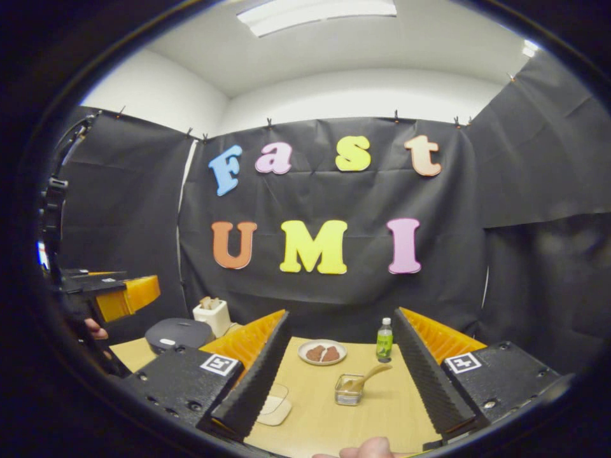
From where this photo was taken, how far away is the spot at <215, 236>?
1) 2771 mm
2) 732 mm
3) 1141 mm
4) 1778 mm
3
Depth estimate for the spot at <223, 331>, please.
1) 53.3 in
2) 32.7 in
2
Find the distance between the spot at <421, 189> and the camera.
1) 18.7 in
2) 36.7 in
2
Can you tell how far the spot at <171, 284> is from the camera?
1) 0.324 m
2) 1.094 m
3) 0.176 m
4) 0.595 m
2
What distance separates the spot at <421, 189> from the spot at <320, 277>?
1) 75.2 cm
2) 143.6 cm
1
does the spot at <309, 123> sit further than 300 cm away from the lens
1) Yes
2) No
2
